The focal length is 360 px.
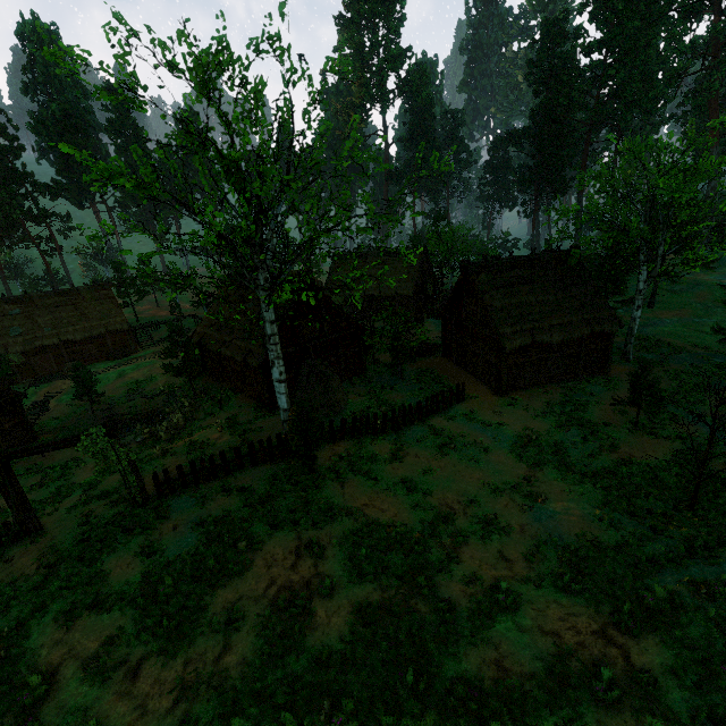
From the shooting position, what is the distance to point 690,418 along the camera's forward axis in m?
18.5

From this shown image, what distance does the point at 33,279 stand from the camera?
6091cm

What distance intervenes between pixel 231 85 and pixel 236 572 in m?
15.9

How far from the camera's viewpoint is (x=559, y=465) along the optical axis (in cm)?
1599

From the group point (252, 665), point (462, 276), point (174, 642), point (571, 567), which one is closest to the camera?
point (252, 665)

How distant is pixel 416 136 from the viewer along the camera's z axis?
65.9 meters

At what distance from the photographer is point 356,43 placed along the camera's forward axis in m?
60.0

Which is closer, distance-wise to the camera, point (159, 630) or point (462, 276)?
point (159, 630)

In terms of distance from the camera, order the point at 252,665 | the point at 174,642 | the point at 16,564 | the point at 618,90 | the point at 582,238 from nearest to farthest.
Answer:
1. the point at 252,665
2. the point at 174,642
3. the point at 16,564
4. the point at 582,238
5. the point at 618,90

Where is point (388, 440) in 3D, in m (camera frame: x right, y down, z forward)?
(1.35, 4.10, 19.17)

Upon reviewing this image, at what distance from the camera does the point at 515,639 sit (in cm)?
871

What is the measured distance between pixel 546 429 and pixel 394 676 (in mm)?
14318

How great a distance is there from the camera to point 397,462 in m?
17.4

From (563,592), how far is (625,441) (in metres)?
10.2

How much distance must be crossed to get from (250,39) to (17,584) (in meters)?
19.4

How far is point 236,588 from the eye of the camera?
10711mm

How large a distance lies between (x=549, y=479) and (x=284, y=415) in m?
12.0

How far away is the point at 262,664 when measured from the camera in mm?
8664

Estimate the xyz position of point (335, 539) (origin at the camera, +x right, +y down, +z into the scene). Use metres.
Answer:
(-0.95, 6.04, 12.42)

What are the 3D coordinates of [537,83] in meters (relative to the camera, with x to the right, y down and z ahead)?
(27.72, -44.51, 57.78)

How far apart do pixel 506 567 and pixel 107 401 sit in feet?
106

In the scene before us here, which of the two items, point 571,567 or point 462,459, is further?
point 462,459

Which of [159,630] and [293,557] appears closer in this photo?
[159,630]
